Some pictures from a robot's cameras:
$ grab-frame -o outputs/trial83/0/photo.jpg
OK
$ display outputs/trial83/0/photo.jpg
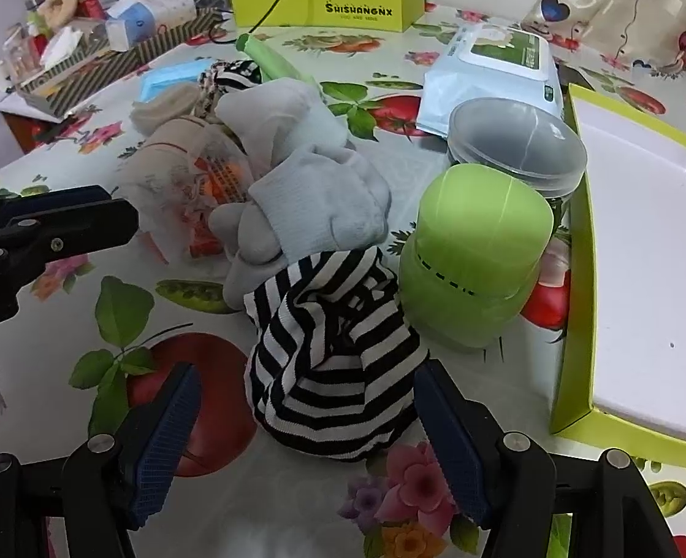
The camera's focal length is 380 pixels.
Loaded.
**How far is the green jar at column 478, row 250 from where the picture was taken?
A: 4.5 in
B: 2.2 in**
A

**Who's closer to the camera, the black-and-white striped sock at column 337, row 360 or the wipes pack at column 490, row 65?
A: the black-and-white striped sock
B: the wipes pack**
A

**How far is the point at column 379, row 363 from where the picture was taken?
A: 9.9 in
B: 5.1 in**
B

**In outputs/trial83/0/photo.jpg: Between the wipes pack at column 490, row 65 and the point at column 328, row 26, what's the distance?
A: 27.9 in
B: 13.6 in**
B

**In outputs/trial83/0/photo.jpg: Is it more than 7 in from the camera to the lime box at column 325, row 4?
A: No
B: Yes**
B

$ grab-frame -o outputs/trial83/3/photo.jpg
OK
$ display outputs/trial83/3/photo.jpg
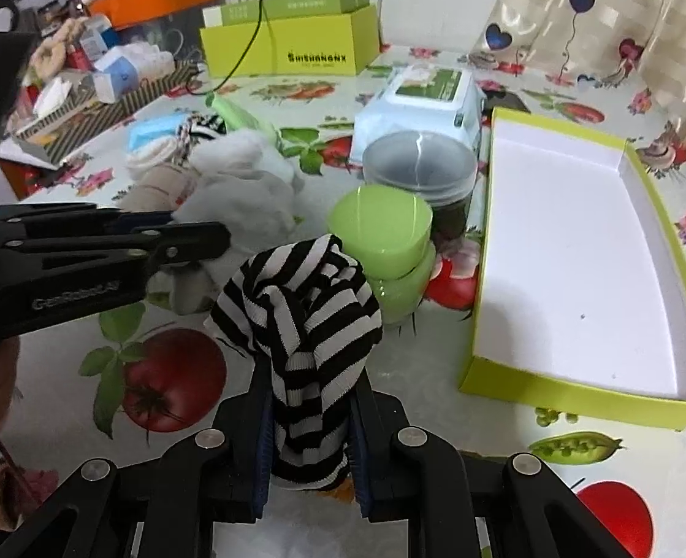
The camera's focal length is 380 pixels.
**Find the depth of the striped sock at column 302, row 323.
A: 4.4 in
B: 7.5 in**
A

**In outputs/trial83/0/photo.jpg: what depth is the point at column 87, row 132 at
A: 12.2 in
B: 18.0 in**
A

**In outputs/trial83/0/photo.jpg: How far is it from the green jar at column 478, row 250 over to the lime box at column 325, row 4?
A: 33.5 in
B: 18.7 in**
B

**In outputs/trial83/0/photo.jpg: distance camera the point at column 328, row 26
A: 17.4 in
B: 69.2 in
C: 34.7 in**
A

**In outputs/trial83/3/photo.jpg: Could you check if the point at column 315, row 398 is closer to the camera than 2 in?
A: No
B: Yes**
A

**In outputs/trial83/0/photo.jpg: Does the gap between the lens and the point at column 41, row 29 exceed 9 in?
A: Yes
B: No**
A

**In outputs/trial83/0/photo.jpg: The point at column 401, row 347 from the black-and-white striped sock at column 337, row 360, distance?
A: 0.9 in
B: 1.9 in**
A

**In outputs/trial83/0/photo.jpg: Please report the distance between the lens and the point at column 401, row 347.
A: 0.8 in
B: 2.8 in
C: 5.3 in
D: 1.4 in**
C

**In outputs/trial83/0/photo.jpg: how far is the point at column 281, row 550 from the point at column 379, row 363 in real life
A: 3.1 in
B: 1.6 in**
A

